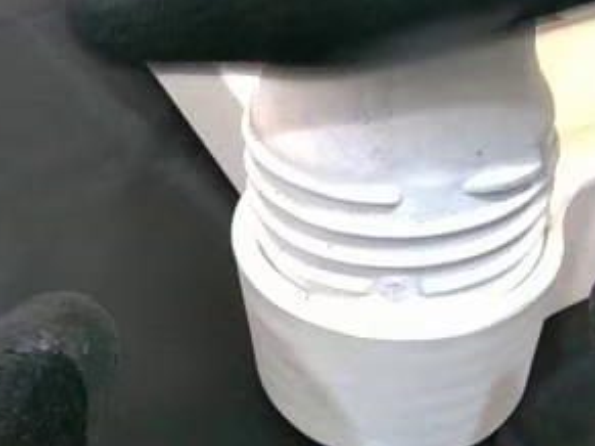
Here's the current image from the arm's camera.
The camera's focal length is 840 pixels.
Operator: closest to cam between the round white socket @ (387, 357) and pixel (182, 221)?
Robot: The round white socket @ (387, 357)
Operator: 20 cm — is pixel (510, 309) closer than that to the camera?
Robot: Yep
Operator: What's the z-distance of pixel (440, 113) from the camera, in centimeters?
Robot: 11.4 cm
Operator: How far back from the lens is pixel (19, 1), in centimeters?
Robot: 32.7 cm
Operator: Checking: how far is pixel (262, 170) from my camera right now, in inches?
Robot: 5.2 in
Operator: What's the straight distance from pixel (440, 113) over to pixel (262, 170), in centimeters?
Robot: 3.2 cm
